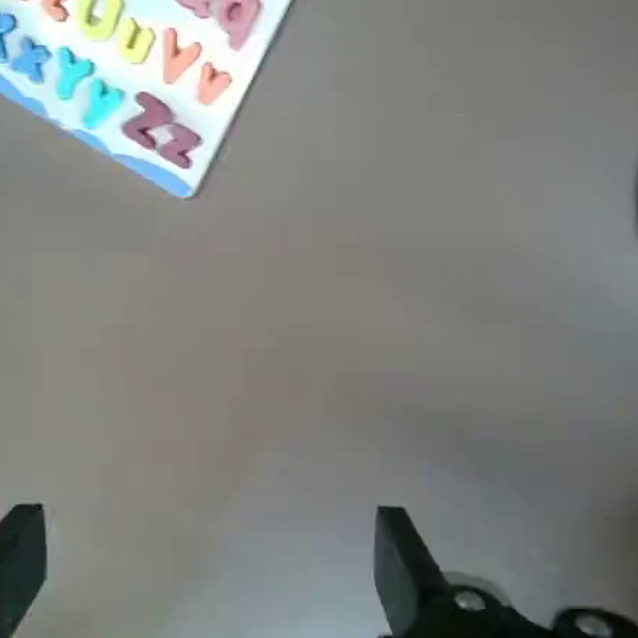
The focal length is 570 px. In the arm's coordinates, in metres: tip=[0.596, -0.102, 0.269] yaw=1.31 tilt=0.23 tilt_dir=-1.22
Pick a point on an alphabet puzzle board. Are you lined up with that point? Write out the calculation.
Alphabet puzzle board: pixel (82, 48)
Where the gripper would land: (306, 309)
Gap right in the image ≈ -0.158 m
Gap up in the image ≈ 0.181 m
Image right, in the arm's axes = (cos(yaw), sin(yaw)) = (cos(1.31), sin(1.31)) = (0.258, 0.966)
Image up, in the arm's axes = (-sin(yaw), cos(yaw)) = (-0.966, 0.258)
Move = gap right × image right + gap up × image up = -0.158 × (0.258, 0.966) + 0.181 × (-0.966, 0.258) = (-0.216, -0.106) m
Goal = tip + move = (0.596, -0.102) + (-0.216, -0.106) = (0.380, -0.208) m
Length of the move = √((-0.216)² + (-0.106)²) = 0.241 m
Lined up (within 0.02 m)? 0.241 ≥ 0.02, so no
